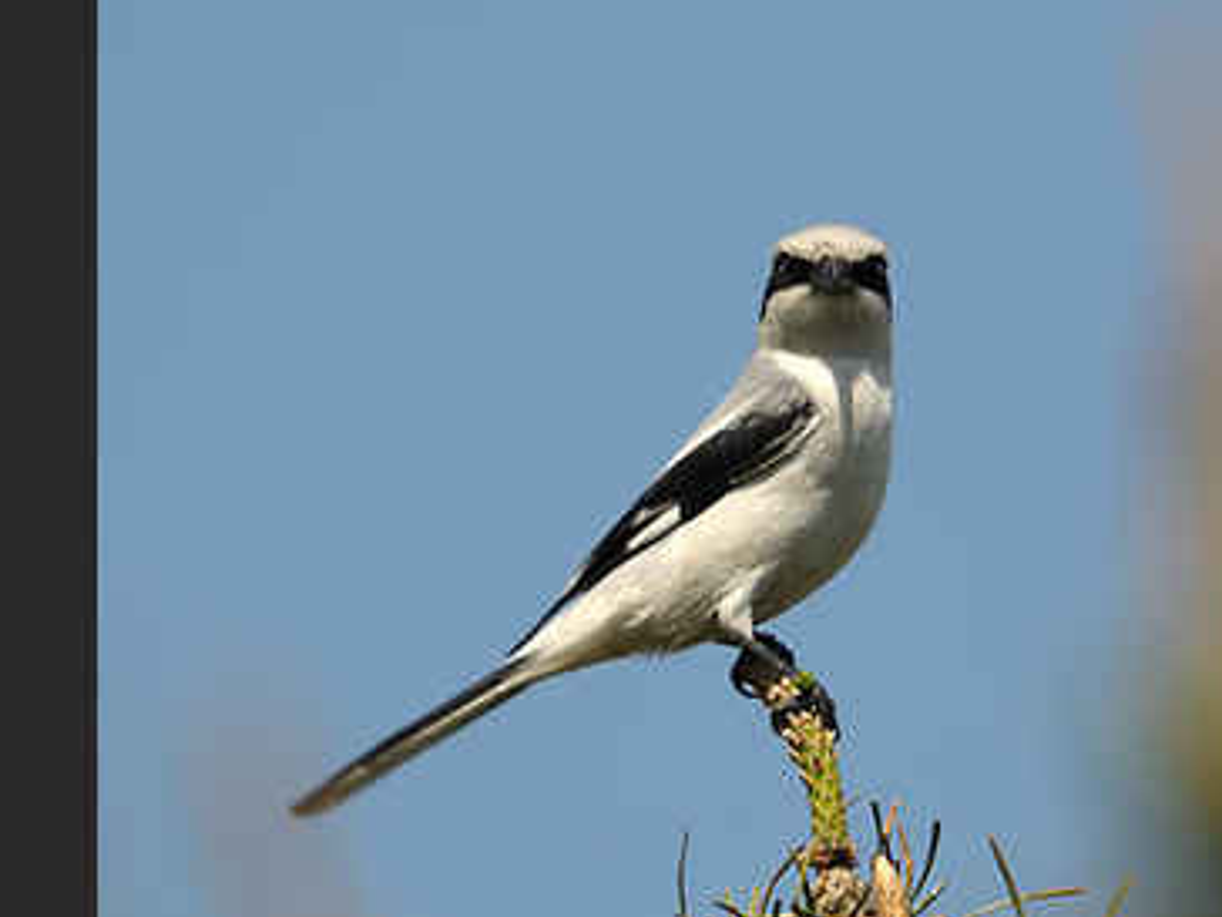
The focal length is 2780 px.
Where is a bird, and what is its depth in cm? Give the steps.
Pixel: (720, 505)
Opposite edges: (310, 814), (887, 250)
Span in the image = √((887 − 310)² + (814 − 250)²) = 807 px
Physical span ≈ 22.5 cm
Depth = focal length × physical span ÷ span in the image = 2780 × 22.5 ÷ 807 = 77.5 cm
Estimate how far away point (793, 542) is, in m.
0.764
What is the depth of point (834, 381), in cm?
78.8
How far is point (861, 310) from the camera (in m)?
0.798
